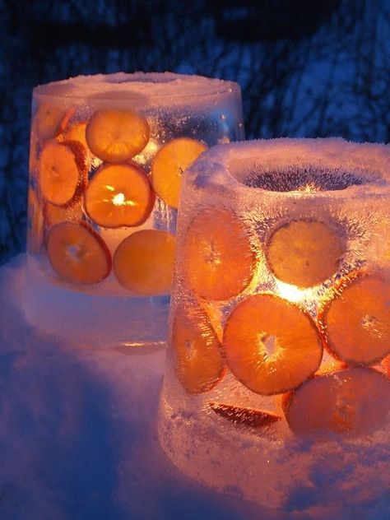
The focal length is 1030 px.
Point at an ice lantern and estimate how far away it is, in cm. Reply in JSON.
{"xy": [113, 198], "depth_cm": 94.8}
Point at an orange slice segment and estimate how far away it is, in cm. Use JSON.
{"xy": [271, 344], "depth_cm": 76.9}
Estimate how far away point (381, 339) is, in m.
0.765
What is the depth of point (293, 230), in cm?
75.8
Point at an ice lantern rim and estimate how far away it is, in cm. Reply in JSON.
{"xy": [139, 88], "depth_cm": 99.1}
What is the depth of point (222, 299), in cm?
79.1
